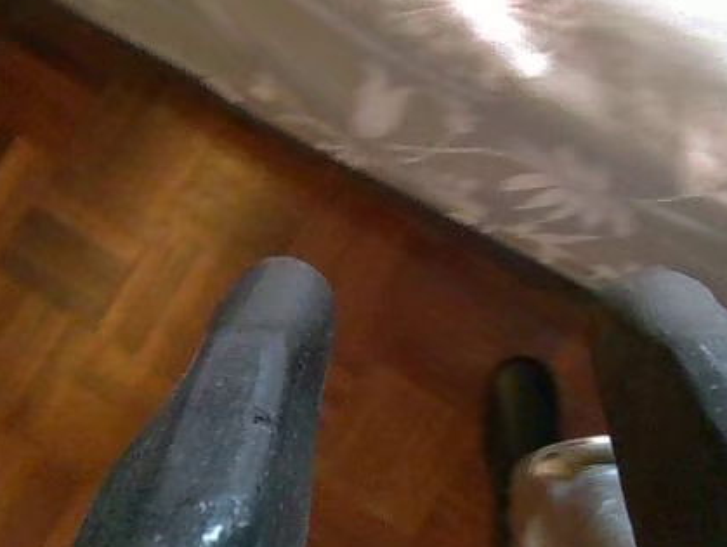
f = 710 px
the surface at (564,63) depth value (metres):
0.284
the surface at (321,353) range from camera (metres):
0.091
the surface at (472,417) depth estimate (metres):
0.689
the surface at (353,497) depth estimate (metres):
0.698
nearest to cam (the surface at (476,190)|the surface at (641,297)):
surface at (641,297)
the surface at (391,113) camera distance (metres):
0.354
